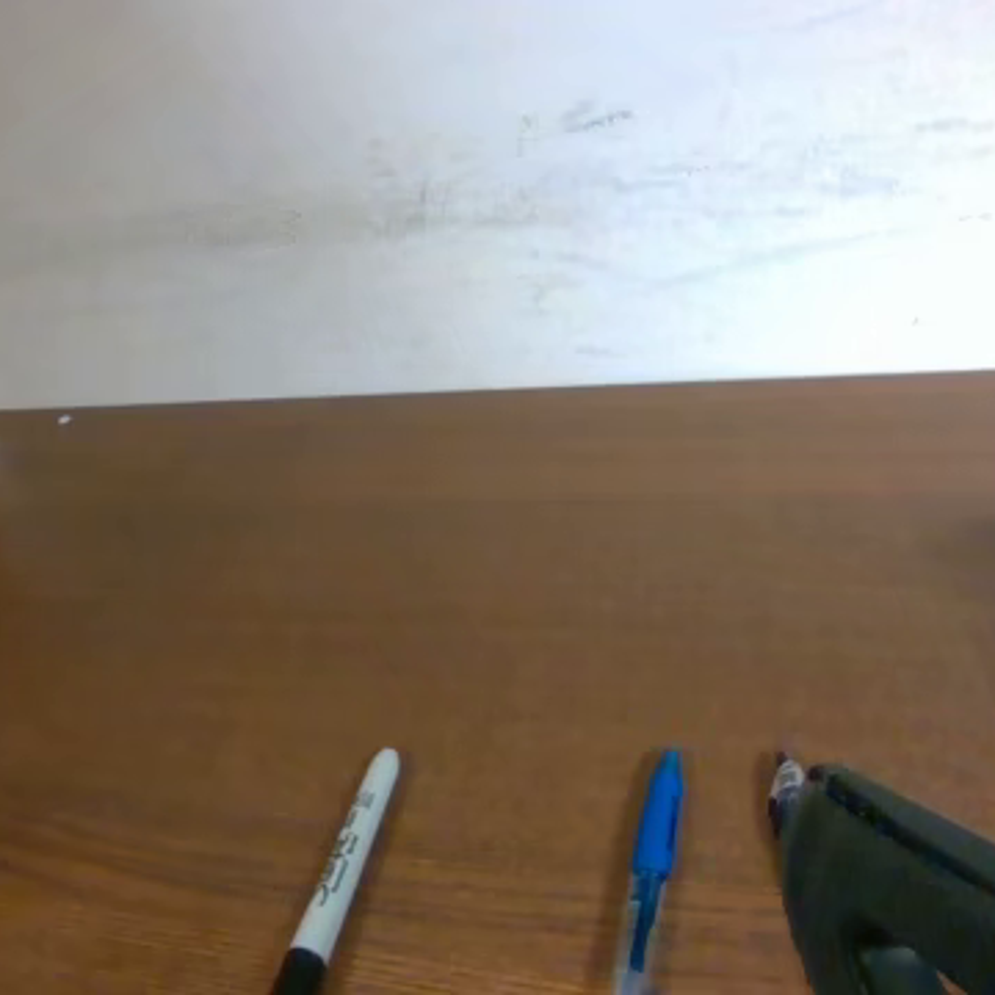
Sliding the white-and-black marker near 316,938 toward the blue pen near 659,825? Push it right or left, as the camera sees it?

right

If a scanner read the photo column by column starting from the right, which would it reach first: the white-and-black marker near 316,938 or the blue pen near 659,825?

the blue pen

